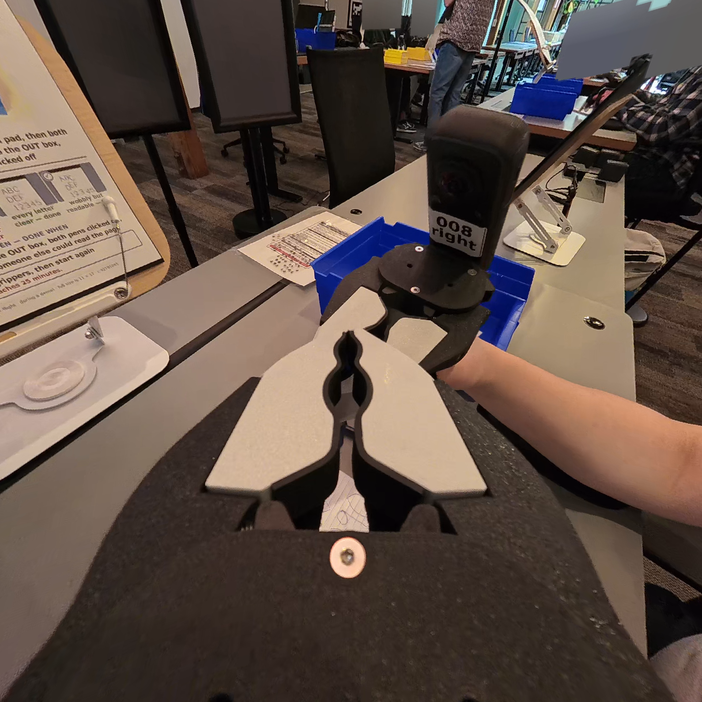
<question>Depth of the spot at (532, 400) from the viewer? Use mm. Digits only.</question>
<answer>283</answer>
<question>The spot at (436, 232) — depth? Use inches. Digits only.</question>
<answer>7.8</answer>
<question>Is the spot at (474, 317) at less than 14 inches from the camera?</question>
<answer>Yes</answer>
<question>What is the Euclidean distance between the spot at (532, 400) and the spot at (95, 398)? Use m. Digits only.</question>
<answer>0.501</answer>
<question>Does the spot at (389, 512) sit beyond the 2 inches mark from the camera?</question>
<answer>Yes</answer>
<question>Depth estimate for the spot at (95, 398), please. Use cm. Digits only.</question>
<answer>36.9</answer>
